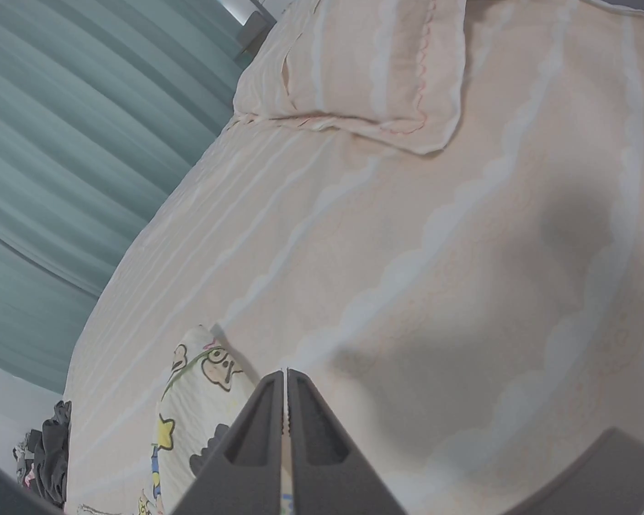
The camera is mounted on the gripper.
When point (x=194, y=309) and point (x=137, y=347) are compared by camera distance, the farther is point (x=137, y=347).
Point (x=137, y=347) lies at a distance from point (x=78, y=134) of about 120.7 cm.
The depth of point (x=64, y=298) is 95.6 cm.
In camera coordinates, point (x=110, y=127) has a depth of 75.0 cm.
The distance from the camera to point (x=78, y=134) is 66.6 cm.
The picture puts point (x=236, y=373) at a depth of 13.2 cm.
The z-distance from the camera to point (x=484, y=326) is 8.7 cm.
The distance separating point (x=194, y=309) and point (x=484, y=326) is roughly 24.1 cm.
